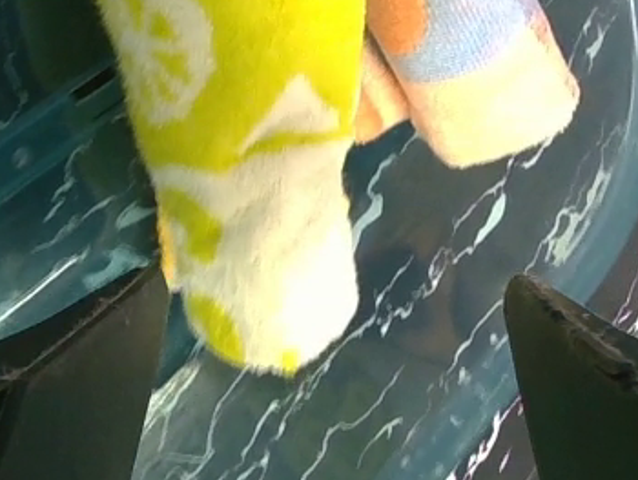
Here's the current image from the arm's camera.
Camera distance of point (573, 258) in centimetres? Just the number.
36

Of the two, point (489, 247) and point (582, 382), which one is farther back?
point (489, 247)

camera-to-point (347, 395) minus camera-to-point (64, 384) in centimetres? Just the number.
19

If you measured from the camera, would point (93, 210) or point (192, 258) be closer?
point (192, 258)

